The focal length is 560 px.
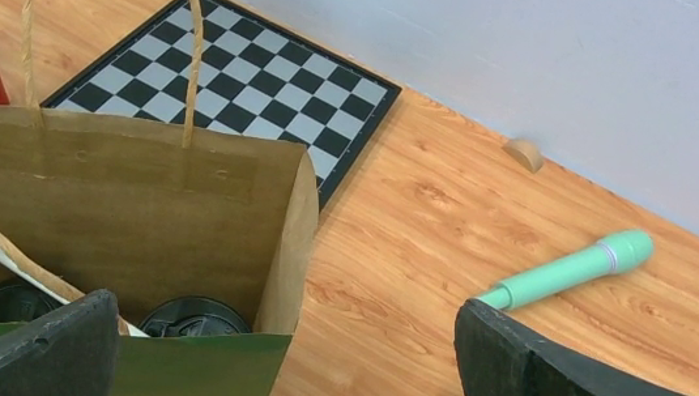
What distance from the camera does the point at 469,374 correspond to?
0.434 feet

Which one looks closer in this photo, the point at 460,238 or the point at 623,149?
the point at 460,238

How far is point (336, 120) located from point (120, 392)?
45.1 cm

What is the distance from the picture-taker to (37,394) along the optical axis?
0.098 meters

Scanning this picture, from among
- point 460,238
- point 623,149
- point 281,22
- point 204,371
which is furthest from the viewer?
point 281,22

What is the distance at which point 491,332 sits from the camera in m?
0.117

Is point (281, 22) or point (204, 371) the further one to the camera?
point (281, 22)

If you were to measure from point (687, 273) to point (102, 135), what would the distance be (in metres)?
0.687

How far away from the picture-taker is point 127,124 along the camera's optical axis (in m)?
0.286

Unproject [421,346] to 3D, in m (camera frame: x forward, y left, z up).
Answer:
(0.548, -0.070, -0.147)

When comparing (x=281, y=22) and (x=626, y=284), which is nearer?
(x=626, y=284)

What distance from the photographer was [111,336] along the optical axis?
5.42 inches

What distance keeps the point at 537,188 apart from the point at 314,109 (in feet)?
0.969

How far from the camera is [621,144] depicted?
2.312 ft

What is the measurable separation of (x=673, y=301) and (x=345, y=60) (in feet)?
1.606

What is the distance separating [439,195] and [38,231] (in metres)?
0.449

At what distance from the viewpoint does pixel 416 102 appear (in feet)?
2.496

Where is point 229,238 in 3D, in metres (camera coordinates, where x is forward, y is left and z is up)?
(0.367, 0.080, -0.027)

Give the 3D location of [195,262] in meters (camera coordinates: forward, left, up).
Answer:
(0.387, 0.109, -0.045)

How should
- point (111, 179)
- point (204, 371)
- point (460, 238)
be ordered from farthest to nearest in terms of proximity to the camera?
point (460, 238), point (111, 179), point (204, 371)

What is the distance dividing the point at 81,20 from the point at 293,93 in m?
0.290

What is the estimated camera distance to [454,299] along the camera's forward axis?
59.0cm

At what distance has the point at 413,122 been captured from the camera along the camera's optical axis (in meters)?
0.737
